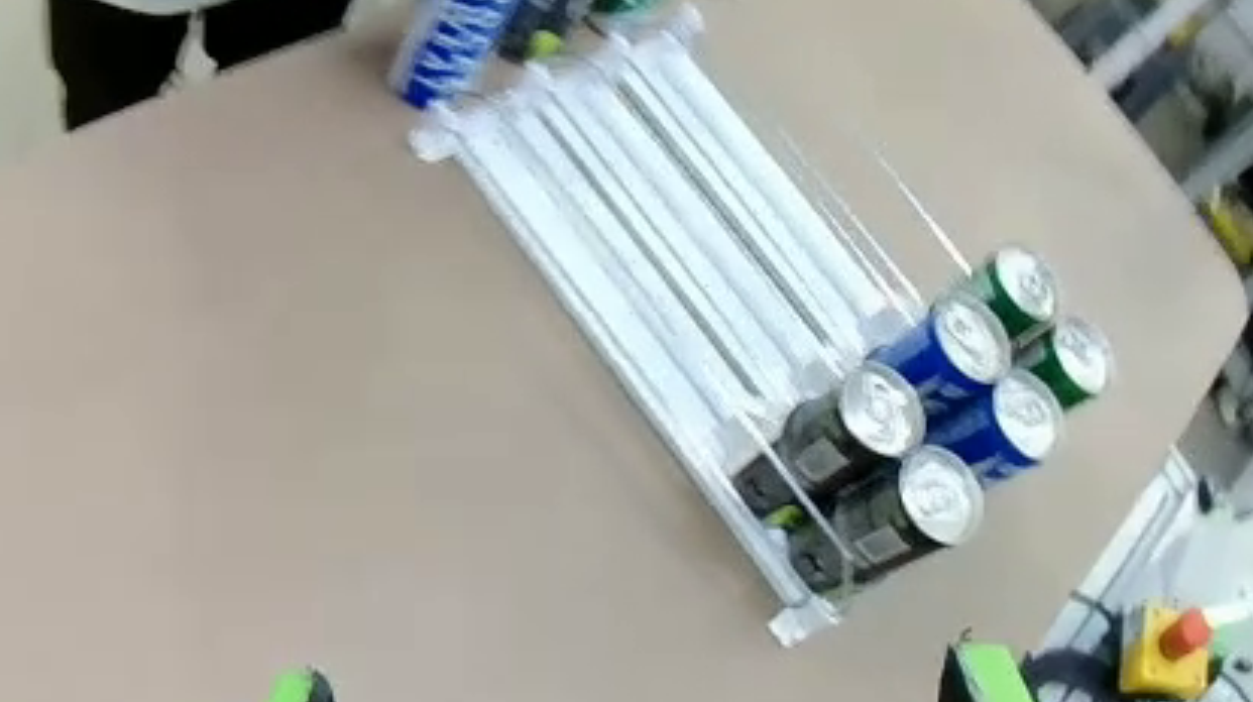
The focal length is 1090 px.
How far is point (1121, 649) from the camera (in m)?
0.876
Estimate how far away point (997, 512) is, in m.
0.720
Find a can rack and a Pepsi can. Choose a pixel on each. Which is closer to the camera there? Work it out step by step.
Can rack: pixel (691, 240), depth ≈ 70.2 cm
Pepsi can: pixel (1006, 428), depth ≈ 55.2 cm
Comparison: 55.2 < 70.2
Closer: Pepsi can
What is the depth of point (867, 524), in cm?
55.5
